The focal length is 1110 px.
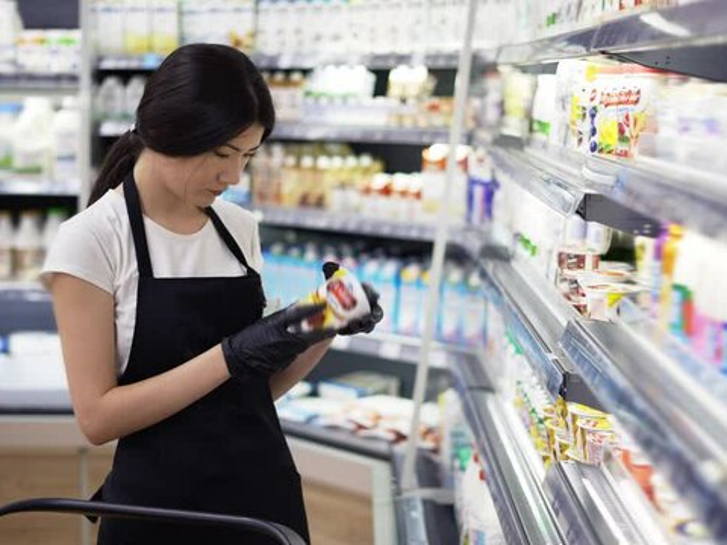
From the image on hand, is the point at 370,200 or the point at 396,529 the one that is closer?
the point at 396,529

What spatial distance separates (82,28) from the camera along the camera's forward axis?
4274mm

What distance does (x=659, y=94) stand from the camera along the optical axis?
1.68 metres

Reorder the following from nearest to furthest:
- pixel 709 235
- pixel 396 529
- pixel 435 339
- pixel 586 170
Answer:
1. pixel 709 235
2. pixel 586 170
3. pixel 396 529
4. pixel 435 339

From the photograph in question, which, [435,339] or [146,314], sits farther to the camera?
[435,339]

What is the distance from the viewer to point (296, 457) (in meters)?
3.86

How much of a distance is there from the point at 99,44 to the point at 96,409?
2.76 meters

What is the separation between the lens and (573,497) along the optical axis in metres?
1.83

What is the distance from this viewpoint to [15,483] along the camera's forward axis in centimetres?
390

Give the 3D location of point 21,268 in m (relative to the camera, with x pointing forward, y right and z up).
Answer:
(4.53, -1.39, 0.02)

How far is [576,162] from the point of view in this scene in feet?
7.19

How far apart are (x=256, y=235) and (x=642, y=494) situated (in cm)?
100

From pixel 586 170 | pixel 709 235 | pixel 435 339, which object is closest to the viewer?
pixel 709 235

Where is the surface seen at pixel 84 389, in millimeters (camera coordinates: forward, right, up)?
(1975, -495, -208)

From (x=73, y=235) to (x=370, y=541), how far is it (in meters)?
1.95

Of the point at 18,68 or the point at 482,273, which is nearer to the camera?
the point at 482,273

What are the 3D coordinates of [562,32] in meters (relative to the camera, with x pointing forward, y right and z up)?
(2.25, 0.40, 0.49)

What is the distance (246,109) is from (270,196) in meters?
2.42

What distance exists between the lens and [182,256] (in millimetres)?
2108

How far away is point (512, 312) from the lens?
2558 millimetres

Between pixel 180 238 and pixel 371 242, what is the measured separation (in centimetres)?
247

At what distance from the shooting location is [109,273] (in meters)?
2.01

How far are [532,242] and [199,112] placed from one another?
3.46ft
